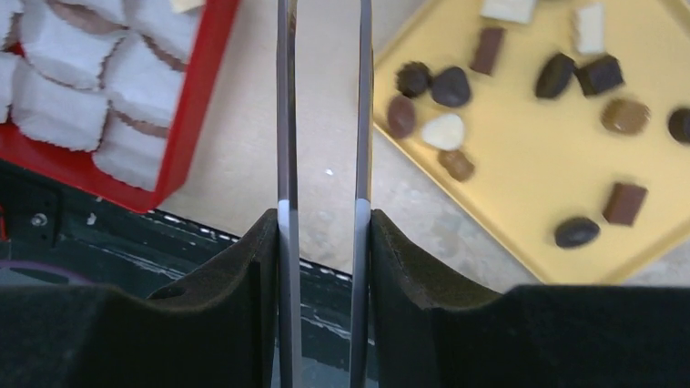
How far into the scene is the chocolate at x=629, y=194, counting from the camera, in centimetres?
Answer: The chocolate at x=629, y=194 appears at a camera distance of 33.0cm.
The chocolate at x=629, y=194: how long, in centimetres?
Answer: The real-world length of the chocolate at x=629, y=194 comes to approximately 3.6cm.
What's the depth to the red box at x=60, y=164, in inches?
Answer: The distance from the camera to the red box at x=60, y=164 is 13.7in.
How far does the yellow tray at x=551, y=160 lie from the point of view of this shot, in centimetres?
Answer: In this image, the depth of the yellow tray at x=551, y=160 is roughly 34.2cm.
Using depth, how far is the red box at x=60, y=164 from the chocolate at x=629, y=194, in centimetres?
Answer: Going straight from the red box at x=60, y=164 to the chocolate at x=629, y=194 covers 49.3cm.
